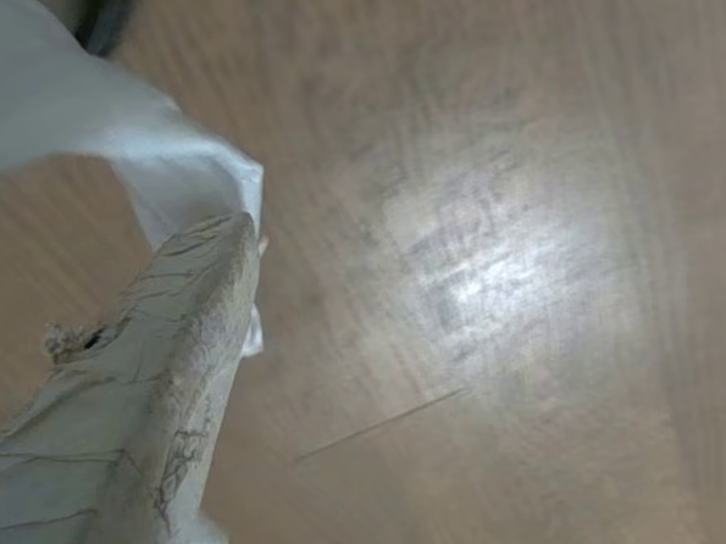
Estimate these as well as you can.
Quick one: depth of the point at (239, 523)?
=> 593 millimeters
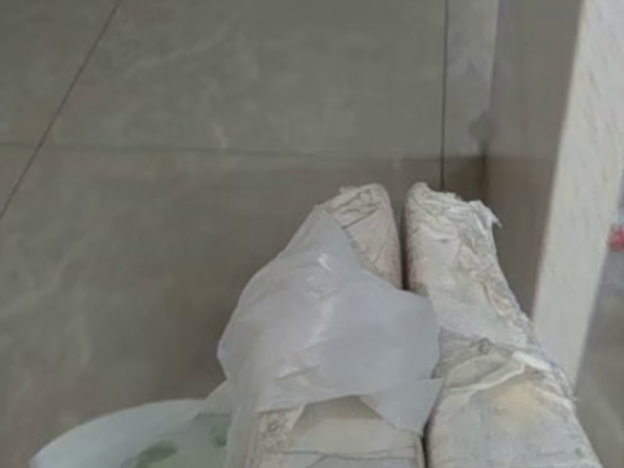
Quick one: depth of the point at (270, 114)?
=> 1370 millimeters
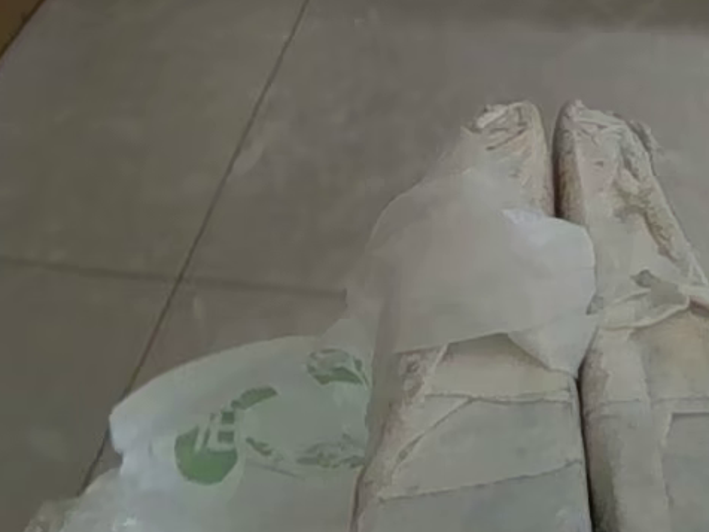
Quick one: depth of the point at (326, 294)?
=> 1039 millimeters
